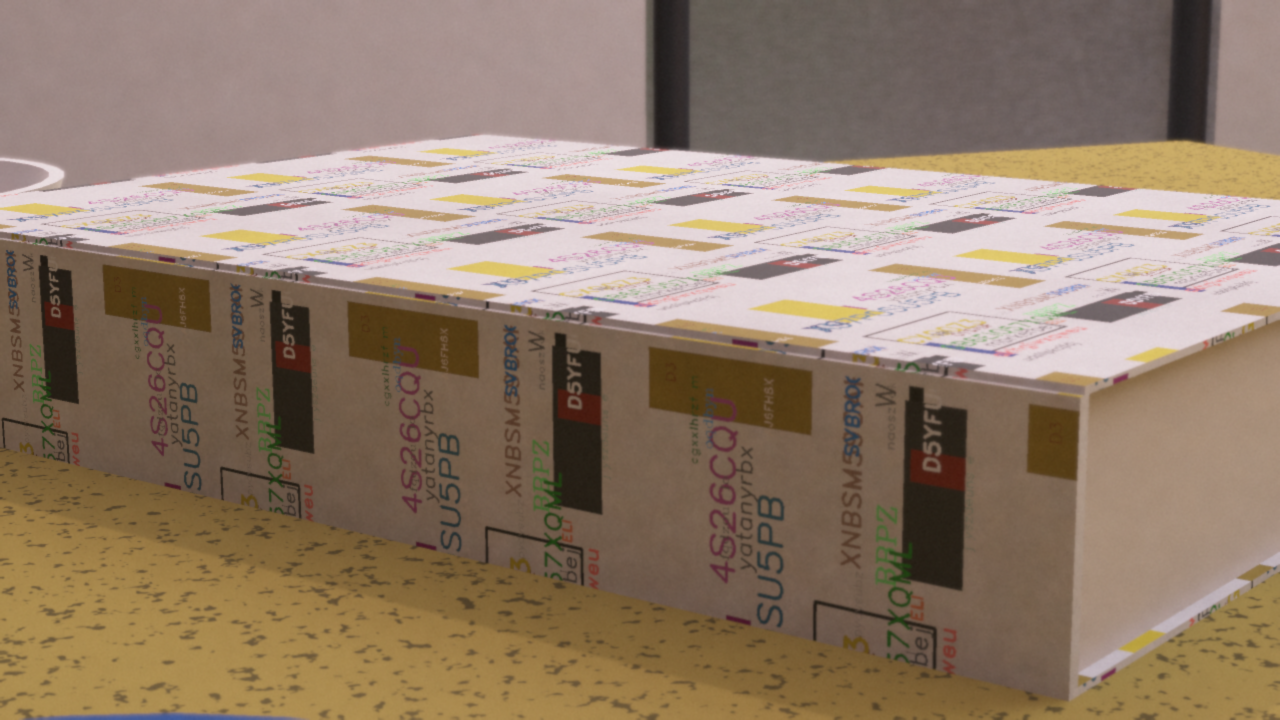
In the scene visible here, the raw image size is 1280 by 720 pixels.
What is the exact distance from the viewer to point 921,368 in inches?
9.42

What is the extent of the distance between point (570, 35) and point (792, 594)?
2857 mm

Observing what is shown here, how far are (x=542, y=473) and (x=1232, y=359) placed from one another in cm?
8.5

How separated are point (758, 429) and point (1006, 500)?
0.106 ft

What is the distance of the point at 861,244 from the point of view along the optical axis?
0.32 metres

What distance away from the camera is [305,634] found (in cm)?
25.6

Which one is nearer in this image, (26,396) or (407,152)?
(26,396)

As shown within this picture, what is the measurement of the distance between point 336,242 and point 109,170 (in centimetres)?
303.9

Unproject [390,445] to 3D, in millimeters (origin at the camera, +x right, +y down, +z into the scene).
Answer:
(-33, 11, 290)

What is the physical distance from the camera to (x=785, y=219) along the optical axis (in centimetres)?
34.5

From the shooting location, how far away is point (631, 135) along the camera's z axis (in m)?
3.08

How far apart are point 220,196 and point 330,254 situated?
0.224 ft

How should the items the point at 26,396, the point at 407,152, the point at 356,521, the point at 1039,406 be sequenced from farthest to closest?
the point at 407,152 → the point at 26,396 → the point at 356,521 → the point at 1039,406

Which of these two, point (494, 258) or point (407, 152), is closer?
point (494, 258)

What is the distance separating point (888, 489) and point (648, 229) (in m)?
0.10

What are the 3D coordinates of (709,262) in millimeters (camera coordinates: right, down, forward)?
(10, -13, 305)

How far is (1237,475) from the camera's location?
26.9 centimetres

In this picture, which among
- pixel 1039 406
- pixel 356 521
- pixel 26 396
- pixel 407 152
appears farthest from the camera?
pixel 407 152

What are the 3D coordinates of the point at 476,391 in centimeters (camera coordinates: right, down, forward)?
(-2.1, 0.4, 27.9)

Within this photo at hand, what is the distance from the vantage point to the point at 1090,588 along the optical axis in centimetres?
23.9

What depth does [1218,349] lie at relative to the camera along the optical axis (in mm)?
259

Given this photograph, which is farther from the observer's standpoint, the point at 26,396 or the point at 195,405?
the point at 26,396

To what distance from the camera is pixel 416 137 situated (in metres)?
3.15
